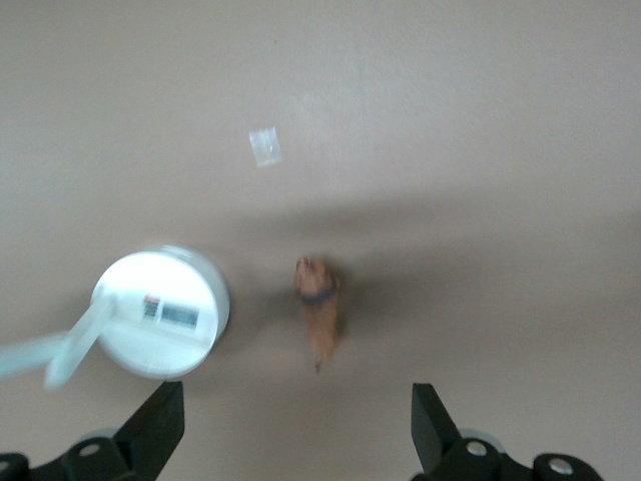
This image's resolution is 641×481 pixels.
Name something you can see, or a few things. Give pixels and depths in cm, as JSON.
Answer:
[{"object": "lion statue", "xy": [321, 319], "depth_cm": 31.8}]

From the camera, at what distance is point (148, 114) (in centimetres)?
34.4

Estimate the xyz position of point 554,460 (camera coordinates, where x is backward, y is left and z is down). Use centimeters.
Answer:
(-9.8, -5.9, 5.5)

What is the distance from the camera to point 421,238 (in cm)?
35.6

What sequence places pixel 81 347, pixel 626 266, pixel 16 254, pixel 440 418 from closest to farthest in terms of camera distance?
pixel 440 418 < pixel 81 347 < pixel 626 266 < pixel 16 254

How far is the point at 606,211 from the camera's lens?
342 mm

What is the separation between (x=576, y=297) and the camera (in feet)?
1.184

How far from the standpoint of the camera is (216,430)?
1.359 feet

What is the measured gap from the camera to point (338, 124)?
1.107ft

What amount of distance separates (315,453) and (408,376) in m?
0.133

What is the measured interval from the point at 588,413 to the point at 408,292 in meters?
0.225

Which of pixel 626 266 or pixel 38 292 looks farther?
pixel 38 292

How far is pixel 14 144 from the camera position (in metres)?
0.356

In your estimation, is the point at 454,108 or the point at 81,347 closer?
the point at 81,347

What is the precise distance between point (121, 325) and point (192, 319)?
0.067 meters

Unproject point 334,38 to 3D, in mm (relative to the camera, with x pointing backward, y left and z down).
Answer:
(-322, -9, -172)

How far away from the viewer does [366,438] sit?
1.334ft

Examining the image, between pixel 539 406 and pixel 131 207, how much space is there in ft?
1.460
